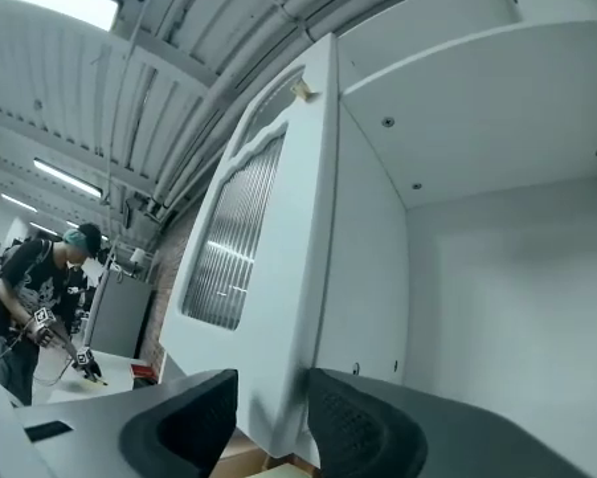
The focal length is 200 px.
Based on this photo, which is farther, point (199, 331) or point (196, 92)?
point (196, 92)

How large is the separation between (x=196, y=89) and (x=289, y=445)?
1751 millimetres

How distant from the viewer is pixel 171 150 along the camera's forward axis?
1.93m

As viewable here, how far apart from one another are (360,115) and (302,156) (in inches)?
4.81

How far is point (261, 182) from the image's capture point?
0.776 ft

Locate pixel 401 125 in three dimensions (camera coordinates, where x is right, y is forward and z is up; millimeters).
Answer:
(128, 227, 143)

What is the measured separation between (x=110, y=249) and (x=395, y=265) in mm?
2977

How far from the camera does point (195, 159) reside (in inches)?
60.39

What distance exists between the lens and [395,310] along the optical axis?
0.22m

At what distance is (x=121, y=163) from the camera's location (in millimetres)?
2111

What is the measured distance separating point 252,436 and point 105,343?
2.38m

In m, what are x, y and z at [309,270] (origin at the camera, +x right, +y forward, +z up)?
(0.006, 0.114, -0.018)

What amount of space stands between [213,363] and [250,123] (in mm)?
477

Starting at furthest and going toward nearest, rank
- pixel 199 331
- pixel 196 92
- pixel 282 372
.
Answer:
pixel 196 92
pixel 199 331
pixel 282 372

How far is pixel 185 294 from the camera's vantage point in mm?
259

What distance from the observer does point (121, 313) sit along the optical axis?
148.8 centimetres

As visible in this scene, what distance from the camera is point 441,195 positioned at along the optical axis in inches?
12.20

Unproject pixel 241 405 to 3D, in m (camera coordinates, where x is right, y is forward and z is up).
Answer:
(-0.036, 0.102, -0.111)

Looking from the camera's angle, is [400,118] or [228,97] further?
[228,97]

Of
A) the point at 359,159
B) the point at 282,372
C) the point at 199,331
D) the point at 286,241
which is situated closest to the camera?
the point at 282,372

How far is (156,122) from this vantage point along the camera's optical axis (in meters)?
1.60

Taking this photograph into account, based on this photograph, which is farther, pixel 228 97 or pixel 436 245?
pixel 228 97

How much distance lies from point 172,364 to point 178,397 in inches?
11.59
